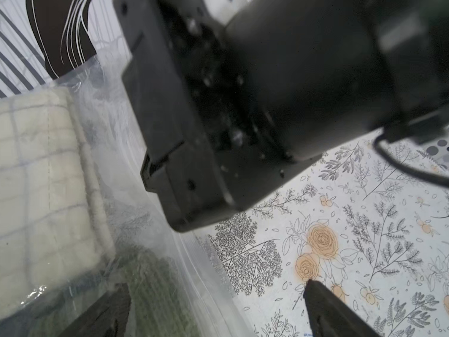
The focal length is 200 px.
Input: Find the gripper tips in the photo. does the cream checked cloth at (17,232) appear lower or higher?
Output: higher
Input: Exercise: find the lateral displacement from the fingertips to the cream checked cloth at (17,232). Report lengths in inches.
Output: 6.3 inches to the left
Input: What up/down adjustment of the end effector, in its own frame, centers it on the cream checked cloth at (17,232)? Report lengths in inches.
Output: 1.0 inches down
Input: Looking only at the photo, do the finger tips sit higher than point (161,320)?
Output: yes
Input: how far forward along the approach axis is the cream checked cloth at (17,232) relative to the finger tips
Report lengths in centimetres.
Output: 6.4 centimetres
